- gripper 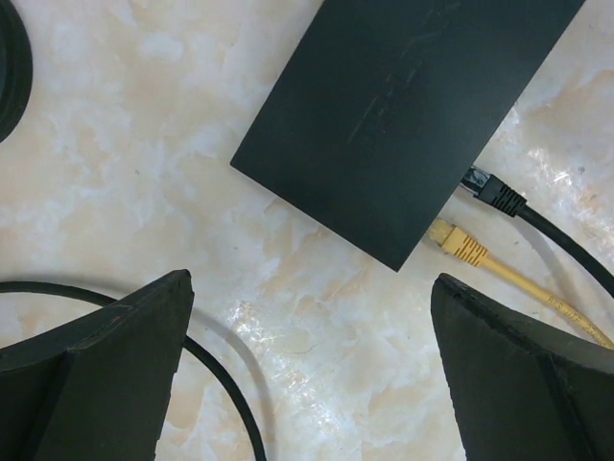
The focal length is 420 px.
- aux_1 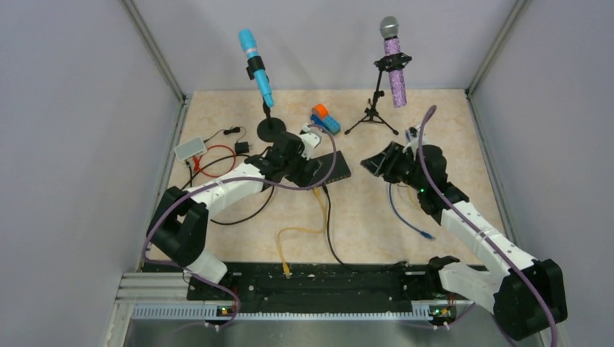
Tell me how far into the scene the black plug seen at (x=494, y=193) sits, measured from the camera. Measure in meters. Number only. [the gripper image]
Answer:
0.199
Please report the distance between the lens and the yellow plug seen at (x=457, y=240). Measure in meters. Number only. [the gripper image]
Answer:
0.206
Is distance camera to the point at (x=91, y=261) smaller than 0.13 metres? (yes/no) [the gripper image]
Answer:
No.
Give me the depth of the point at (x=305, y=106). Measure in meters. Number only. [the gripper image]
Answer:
0.197
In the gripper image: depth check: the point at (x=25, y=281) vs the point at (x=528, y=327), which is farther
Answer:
point at (x=25, y=281)
